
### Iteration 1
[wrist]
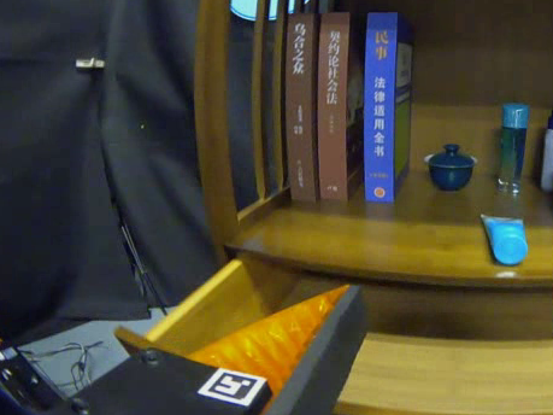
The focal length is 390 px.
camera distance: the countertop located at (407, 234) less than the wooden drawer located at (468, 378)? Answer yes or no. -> no
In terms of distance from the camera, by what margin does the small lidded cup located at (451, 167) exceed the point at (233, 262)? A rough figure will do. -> 9 cm

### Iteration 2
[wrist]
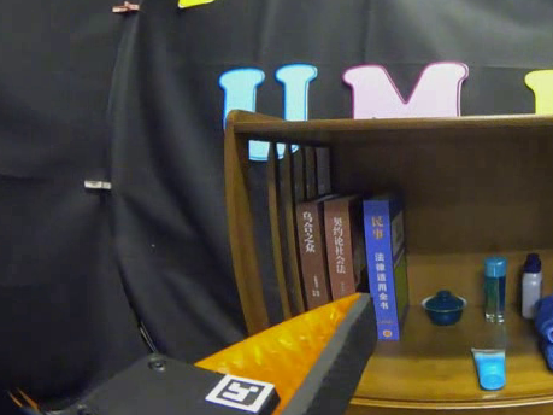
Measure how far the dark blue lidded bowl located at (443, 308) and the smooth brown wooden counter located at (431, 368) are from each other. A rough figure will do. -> 15 cm
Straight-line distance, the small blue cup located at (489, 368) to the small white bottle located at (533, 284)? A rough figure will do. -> 21 cm
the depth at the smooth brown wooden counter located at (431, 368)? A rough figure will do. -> 49 cm
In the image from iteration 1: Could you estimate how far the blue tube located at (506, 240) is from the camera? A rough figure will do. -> 31 cm
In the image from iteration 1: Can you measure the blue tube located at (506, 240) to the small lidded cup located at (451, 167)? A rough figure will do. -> 21 cm
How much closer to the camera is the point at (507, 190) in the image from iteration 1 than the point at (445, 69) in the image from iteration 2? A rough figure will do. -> 42 cm
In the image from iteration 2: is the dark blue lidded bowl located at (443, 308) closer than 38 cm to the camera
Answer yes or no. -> no
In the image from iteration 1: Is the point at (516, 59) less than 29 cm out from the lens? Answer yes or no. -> no
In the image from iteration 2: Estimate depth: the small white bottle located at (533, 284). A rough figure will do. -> 54 cm
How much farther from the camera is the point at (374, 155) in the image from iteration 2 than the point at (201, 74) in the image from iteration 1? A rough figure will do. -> 39 cm
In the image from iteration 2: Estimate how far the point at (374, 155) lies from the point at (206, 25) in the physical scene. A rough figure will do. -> 87 cm
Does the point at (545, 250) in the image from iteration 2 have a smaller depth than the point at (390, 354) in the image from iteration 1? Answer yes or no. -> no
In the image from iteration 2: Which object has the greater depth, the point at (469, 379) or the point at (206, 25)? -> the point at (206, 25)
